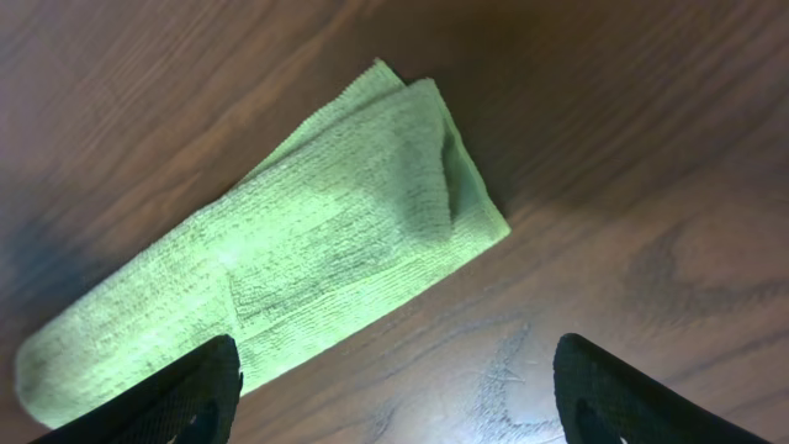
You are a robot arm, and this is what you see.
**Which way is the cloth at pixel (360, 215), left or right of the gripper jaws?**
Left.

